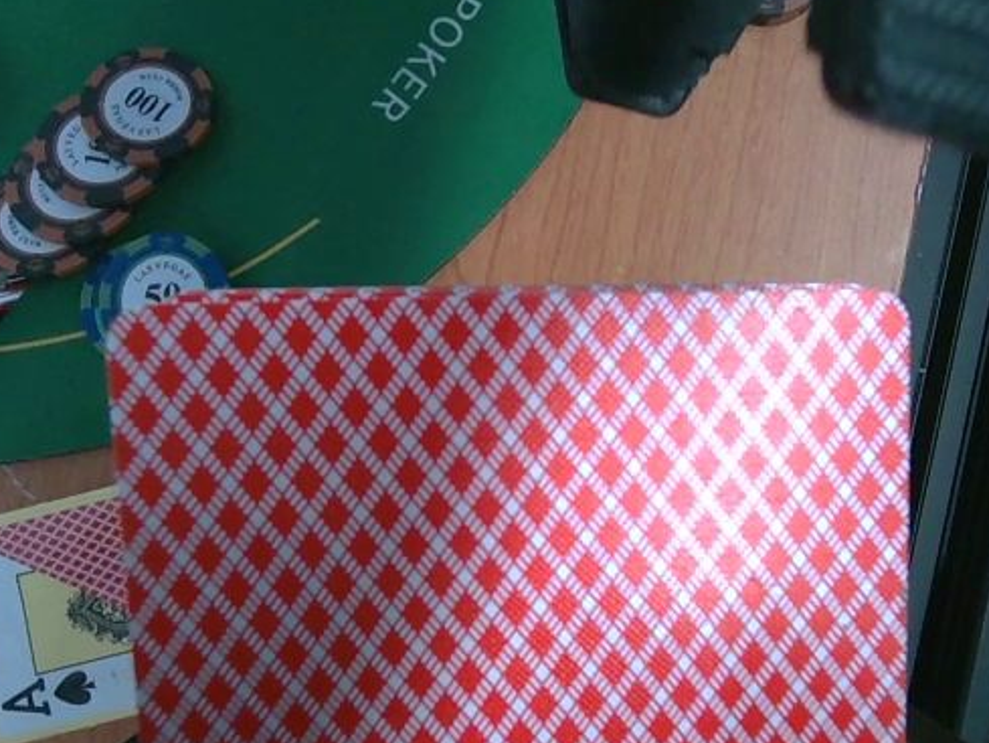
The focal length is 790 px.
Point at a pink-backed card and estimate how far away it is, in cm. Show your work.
Position in the image: (516, 584)
Opposite edges: (130, 599), (905, 599)
Size in pixels = 905 - 130 = 775 px
Real size ≈ 6.7 cm
Distance = focal length · real size / size in pixels = 790 · 6.7 / 775 = 6.8 cm
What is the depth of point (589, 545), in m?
0.068
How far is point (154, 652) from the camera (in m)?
0.066
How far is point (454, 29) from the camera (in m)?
0.247
